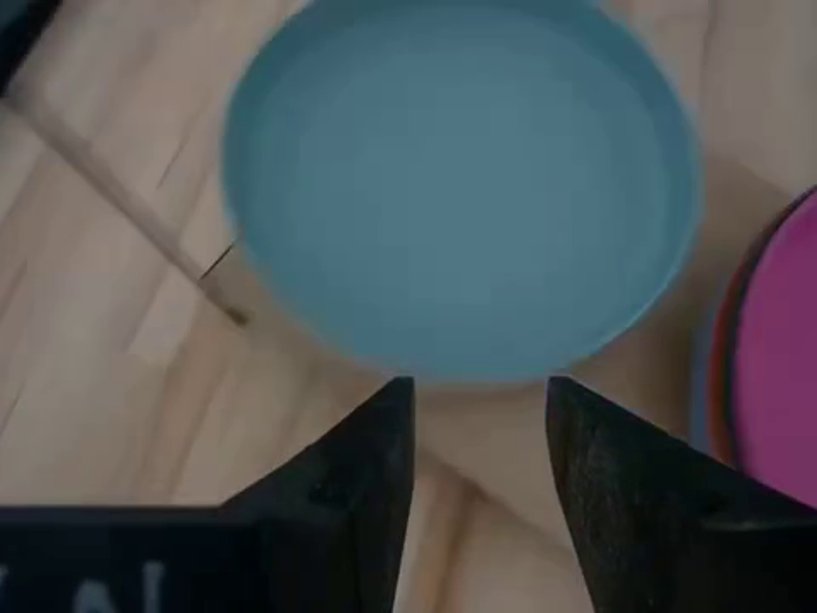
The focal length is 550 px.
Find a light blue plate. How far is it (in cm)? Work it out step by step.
Location: (463, 179)
Edges: (225, 190), (698, 190)
Span in the image = 698 − 225 = 473 px
Actual span ≈ 18.6 cm
Depth = focal length × actual span / span in the image = 550 × 18.6 / 473 = 21.6 cm
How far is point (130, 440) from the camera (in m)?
0.246
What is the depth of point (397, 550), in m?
0.087
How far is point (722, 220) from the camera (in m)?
0.257
